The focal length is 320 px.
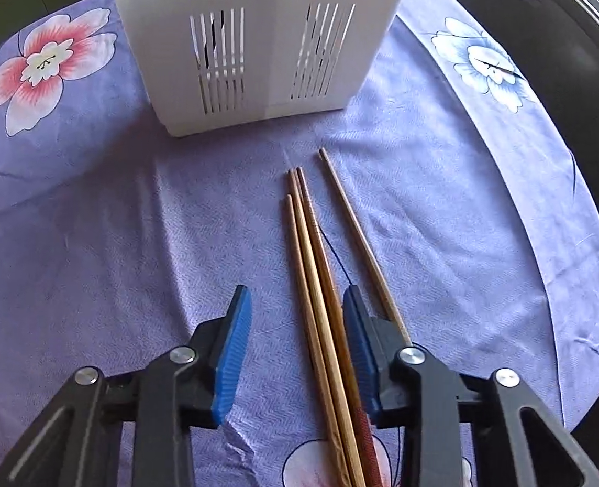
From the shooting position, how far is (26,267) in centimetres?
15.4

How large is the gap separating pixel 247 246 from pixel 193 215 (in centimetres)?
3.7

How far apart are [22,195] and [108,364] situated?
136 mm

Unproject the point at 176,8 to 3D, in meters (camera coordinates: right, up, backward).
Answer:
(-0.050, 0.094, -0.097)

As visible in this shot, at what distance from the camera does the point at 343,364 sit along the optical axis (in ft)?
0.548

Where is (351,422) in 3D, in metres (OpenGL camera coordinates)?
(0.028, -0.100, -0.158)

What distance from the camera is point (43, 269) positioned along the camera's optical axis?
15.6 cm

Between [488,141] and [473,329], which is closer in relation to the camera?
[473,329]

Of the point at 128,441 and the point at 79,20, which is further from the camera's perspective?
the point at 79,20

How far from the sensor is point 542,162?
23.5cm

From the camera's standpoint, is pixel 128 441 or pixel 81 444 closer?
pixel 81 444

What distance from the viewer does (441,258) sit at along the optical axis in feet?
0.635

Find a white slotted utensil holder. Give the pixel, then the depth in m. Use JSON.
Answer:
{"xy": [258, 3], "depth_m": 0.108}

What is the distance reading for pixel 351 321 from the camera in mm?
105

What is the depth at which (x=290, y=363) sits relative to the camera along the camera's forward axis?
166mm

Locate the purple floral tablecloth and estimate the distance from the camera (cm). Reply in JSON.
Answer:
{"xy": [90, 228], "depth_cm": 16.8}

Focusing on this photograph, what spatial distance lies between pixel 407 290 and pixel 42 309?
0.744ft

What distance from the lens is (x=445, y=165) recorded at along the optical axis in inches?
8.41

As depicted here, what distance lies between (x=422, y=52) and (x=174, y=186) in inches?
9.73
